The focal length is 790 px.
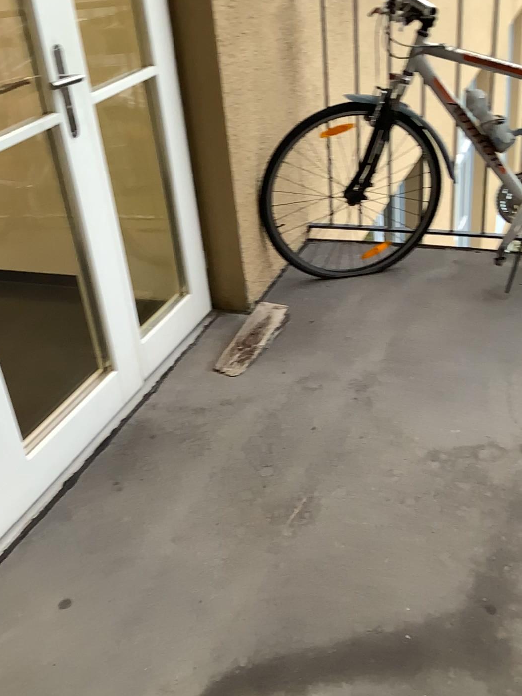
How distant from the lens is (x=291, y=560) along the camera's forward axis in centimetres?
188

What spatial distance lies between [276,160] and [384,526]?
1477 millimetres

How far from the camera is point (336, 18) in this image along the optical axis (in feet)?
10.3

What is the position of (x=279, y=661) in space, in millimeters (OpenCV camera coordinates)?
(39, 643, 1627)

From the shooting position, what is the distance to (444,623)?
5.48 feet

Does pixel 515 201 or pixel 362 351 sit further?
pixel 515 201

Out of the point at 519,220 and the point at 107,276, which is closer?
the point at 107,276

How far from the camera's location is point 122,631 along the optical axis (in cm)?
173

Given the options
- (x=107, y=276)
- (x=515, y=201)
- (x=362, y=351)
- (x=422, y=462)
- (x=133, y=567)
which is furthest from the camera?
(x=515, y=201)

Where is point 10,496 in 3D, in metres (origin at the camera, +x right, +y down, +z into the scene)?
(-0.63, 0.38, 1.99)

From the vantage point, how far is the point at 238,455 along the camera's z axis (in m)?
2.25

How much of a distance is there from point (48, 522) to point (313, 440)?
76cm

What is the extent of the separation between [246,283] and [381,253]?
2.02 feet

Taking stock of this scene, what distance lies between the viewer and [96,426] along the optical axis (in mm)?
2313

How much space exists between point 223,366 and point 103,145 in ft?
3.24

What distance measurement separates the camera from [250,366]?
8.73 feet

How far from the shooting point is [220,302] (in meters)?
2.94

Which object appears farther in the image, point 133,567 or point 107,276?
point 107,276

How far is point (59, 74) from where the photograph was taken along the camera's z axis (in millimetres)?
2028

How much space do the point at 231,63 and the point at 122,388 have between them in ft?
3.75

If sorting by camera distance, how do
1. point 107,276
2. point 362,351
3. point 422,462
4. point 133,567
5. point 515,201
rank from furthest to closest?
point 515,201, point 362,351, point 107,276, point 422,462, point 133,567

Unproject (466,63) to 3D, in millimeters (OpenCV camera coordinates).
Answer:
(707, -979, 2751)

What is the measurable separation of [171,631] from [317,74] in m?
2.29
